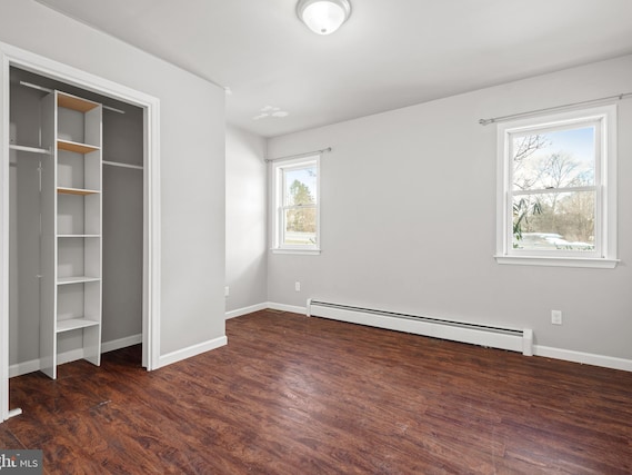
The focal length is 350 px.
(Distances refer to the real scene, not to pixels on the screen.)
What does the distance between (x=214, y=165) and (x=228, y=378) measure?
201 centimetres

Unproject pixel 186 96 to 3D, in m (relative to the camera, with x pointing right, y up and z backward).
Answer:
(-1.20, 1.30, -3.27)

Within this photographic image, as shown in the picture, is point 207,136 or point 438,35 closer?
point 438,35

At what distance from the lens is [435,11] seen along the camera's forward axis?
238 centimetres

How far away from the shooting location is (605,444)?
192 centimetres

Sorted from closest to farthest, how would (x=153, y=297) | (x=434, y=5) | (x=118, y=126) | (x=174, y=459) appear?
(x=174, y=459) → (x=434, y=5) → (x=153, y=297) → (x=118, y=126)

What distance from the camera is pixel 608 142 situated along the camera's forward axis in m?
3.01

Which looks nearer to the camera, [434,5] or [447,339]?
[434,5]

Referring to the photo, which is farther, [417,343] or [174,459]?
[417,343]

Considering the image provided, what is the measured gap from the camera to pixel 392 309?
4279mm

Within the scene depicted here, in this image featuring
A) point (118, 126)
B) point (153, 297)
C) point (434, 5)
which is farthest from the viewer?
point (118, 126)

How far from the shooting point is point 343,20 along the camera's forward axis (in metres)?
2.41

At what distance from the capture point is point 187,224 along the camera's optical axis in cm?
329

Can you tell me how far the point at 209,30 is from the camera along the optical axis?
104 inches

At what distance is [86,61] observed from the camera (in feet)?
8.42

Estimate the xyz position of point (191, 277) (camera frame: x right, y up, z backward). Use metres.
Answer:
(-1.17, -0.38, -3.34)

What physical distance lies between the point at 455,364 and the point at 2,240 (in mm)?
3475

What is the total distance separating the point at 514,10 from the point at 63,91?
3.61 metres

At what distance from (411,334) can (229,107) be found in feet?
11.2

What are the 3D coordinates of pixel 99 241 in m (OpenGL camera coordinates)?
(-1.89, -0.04, -3.09)

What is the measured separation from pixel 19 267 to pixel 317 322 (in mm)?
3102

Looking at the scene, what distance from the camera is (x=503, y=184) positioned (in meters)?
3.52

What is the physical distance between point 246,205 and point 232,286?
1.16 m
